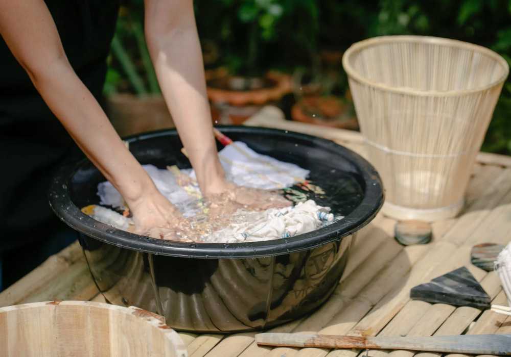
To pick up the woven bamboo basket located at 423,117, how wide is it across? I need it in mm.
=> Roughly 239 millimeters
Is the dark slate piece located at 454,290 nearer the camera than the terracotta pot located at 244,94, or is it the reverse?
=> The dark slate piece
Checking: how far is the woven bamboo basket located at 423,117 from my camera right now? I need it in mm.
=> Roughly 1591 millimeters
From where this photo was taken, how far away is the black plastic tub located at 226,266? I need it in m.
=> Roughly 1.259 meters
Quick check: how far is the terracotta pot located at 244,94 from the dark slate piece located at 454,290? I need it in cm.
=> Roughly 116.0 centimeters
